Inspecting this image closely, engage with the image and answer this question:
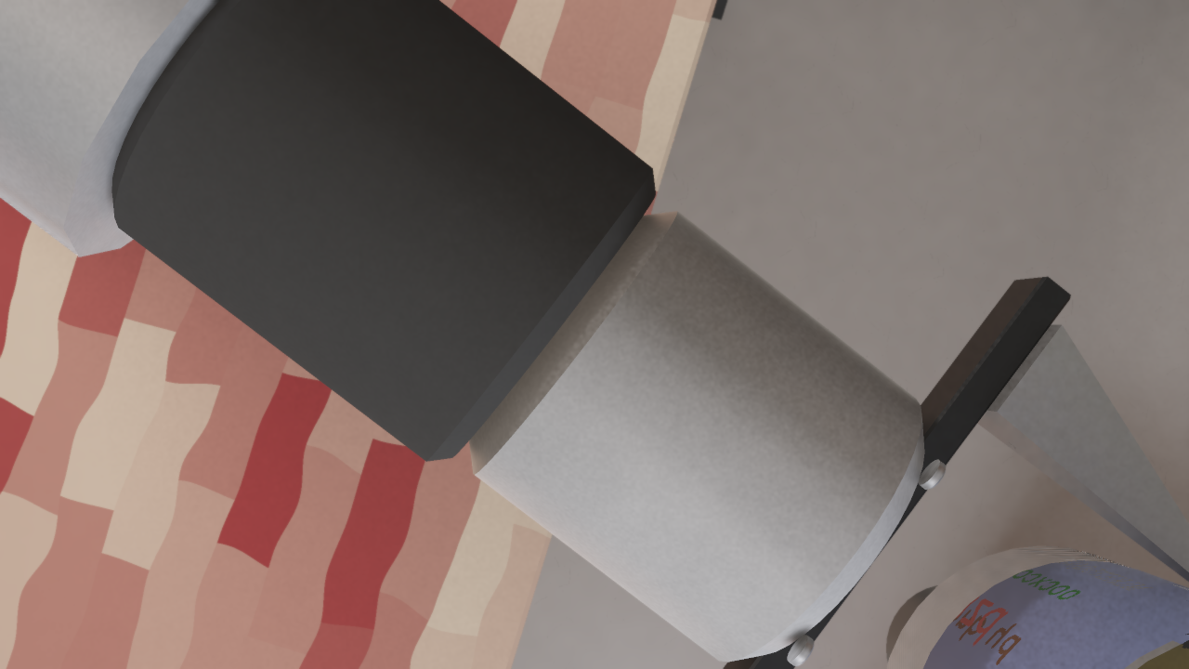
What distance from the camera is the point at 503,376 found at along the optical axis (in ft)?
0.623

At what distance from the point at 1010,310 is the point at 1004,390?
0.56 inches

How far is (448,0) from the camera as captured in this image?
57.2cm

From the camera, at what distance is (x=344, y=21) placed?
0.189 meters

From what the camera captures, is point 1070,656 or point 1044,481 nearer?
point 1070,656

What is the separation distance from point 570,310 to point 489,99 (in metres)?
0.034

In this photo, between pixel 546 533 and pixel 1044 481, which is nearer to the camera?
pixel 546 533

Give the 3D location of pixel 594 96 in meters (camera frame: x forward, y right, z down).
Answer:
(0.569, 0.000, -0.104)

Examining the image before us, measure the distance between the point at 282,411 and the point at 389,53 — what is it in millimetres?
390

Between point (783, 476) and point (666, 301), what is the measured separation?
0.031 meters

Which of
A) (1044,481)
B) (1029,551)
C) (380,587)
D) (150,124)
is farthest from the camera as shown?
(1044,481)

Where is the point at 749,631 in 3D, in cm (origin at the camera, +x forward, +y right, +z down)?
(20.1, 2.4, 4.5)

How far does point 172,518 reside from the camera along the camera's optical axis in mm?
555

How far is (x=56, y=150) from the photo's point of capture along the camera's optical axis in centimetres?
18.4

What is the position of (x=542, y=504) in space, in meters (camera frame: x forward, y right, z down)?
(0.203, -0.008, 0.026)

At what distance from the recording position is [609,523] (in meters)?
0.199

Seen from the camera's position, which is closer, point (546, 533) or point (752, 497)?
point (752, 497)

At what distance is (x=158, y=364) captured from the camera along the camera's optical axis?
1.836 ft

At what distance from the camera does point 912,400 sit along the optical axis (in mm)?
213

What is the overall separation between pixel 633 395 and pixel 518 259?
26 millimetres

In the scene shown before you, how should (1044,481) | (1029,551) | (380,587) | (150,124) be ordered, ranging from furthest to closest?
(1044,481) → (380,587) → (1029,551) → (150,124)

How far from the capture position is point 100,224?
20.9 centimetres

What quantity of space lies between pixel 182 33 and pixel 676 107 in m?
0.401
